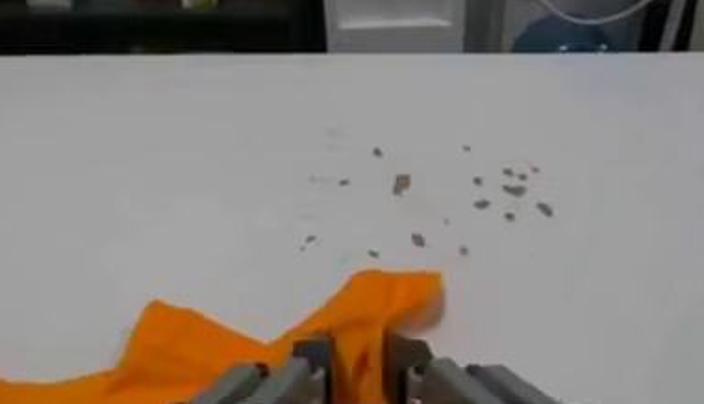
lens-to-surface at (30, 288) distance: 26.2 cm
depth of the surface at (625, 123): 33.9 cm
range the surface at (30, 288) to the surface at (260, 247): 10.3 cm
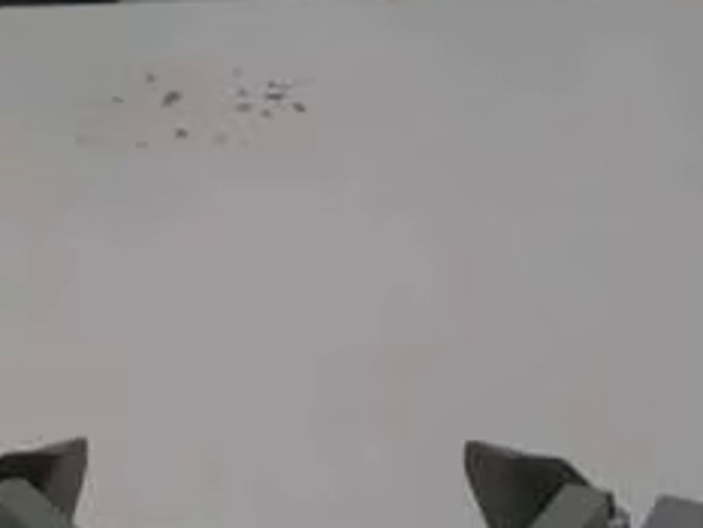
lens-to-surface at (230, 372) distance: 33.7 cm
depth of the surface at (55, 333): 35.2 cm
range the surface at (101, 499) to the surface at (438, 402): 11.2 cm
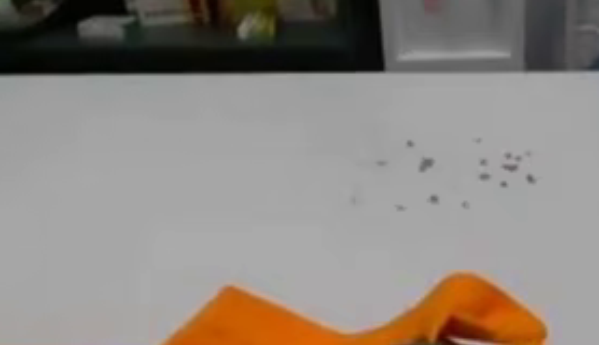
lens-to-surface at (511, 119) distance: 49.3 cm
depth of the surface at (106, 104): 61.2 cm
range the surface at (479, 139) to the surface at (106, 104): 31.4 cm
